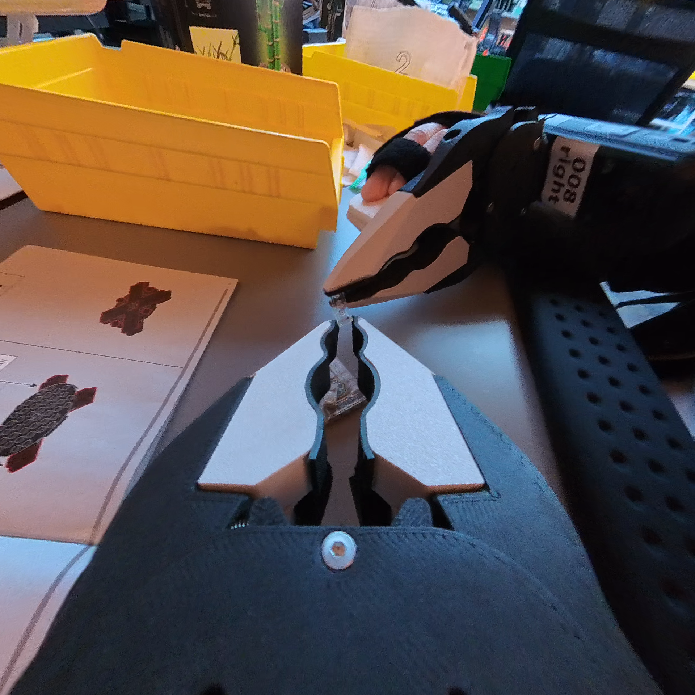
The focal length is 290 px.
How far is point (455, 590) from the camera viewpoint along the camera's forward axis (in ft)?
0.149

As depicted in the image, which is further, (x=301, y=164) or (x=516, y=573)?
(x=301, y=164)

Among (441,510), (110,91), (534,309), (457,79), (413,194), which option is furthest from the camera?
(457,79)

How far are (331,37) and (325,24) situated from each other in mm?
37

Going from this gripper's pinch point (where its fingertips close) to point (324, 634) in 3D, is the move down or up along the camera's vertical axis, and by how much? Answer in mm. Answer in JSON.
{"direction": "down", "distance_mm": 55}

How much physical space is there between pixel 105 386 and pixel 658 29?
1265 mm

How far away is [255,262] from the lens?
0.282 metres

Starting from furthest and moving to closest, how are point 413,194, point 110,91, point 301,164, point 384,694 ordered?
point 110,91
point 301,164
point 413,194
point 384,694

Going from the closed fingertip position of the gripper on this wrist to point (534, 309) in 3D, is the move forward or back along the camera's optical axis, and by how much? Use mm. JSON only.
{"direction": "forward", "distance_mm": 120}

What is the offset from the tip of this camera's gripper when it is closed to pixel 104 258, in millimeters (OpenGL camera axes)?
(-209, 62, -99)

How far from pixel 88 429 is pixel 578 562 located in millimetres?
216

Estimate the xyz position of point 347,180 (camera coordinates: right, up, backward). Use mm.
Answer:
(0, 242, -422)

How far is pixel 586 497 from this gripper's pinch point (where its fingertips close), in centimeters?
17.7

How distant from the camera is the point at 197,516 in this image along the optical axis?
0.059 m

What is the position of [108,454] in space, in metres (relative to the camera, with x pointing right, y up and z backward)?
(-0.128, -0.057, -0.155)

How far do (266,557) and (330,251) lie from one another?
11.74 inches

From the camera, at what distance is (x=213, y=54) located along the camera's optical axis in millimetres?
375

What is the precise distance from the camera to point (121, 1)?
68.81 inches

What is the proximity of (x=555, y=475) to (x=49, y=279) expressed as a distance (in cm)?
39.5

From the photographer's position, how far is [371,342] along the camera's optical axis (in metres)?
0.113

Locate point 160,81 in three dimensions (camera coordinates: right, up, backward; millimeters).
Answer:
(-224, 318, -349)

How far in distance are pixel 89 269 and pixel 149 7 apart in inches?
111.07

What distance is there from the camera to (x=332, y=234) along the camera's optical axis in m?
0.333

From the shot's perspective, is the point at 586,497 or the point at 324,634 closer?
the point at 324,634

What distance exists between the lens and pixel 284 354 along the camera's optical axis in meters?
0.107

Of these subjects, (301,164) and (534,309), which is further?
(534,309)

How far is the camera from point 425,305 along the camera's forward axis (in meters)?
0.280
